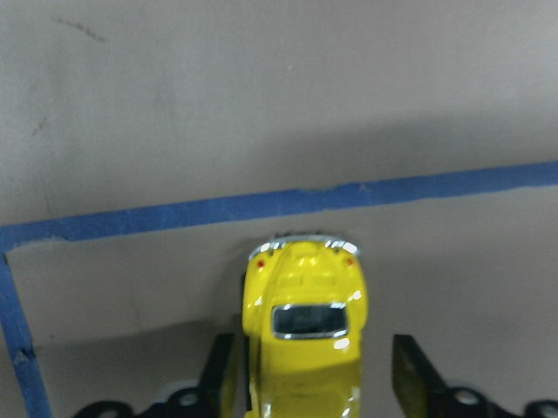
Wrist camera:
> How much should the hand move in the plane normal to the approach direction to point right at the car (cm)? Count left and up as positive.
[+0.4, +2.8]
